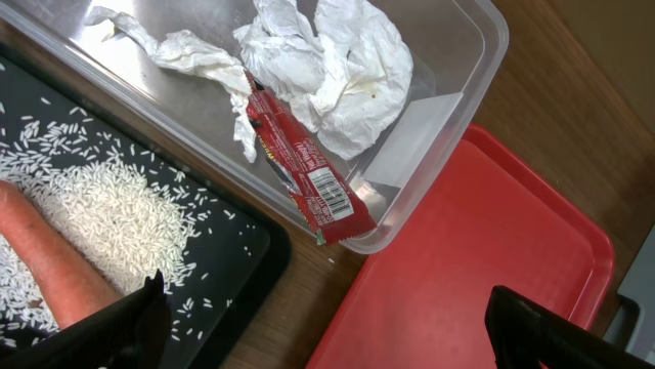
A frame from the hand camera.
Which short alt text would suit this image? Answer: A clear bin of litter between a black tray of food and an empty red tray, seen from above.
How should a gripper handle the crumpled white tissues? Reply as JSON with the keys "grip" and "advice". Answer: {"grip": "gentle pinch", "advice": "Close softly on a raised fold and lift slowly so the thin material doesn't tear."}
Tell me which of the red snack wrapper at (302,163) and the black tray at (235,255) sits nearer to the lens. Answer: Of the red snack wrapper at (302,163) and the black tray at (235,255), the one in front from the camera's view is the red snack wrapper.
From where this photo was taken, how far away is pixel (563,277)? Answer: Relative to the camera, pixel (563,277) sits at a depth of 39.4 cm.
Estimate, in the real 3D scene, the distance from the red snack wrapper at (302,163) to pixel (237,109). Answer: The red snack wrapper at (302,163) and pixel (237,109) sit about 9.1 cm from each other.
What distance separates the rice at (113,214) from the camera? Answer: From the viewpoint of this photo, the rice at (113,214) is 24.5 cm away.
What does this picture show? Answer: Black gripper fingers are above a wooden surface holding a clear plastic bin with crumpled tissues and a wrapper, a black tray with scattered white grains and an orange carrot-like item, and an empty red tray.
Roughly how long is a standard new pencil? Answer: A standard new pencil is about 19 centimetres long.
